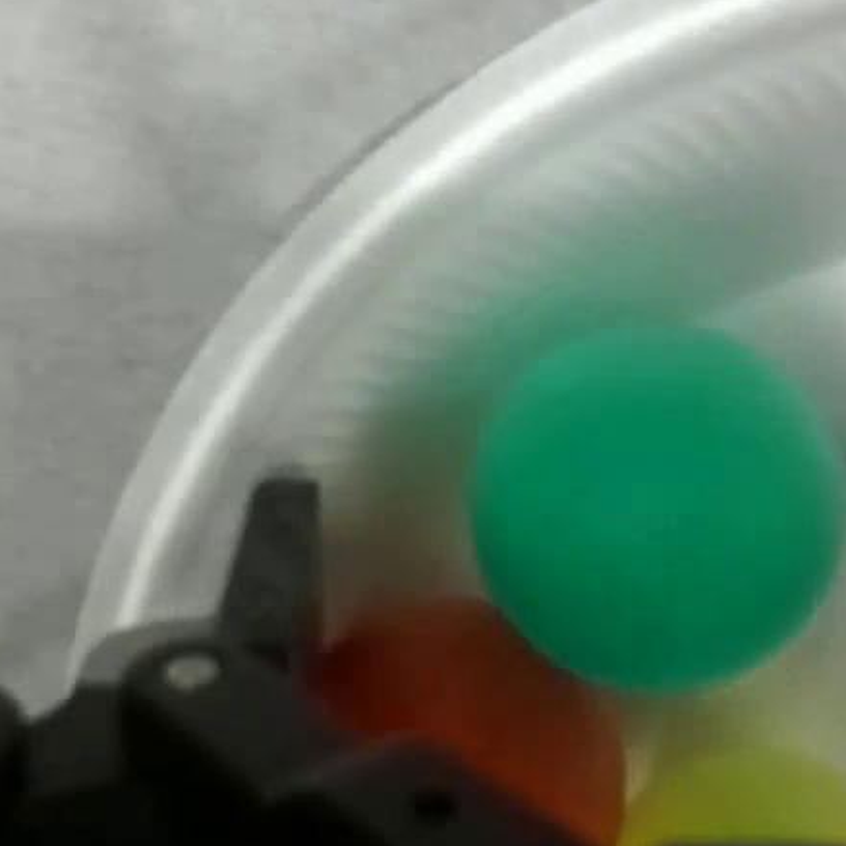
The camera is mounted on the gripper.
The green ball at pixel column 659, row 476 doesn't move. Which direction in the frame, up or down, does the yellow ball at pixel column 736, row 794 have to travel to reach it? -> up
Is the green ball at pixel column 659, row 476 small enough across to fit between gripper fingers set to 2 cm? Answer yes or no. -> no
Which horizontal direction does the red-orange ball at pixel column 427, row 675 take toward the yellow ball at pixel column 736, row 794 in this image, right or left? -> right
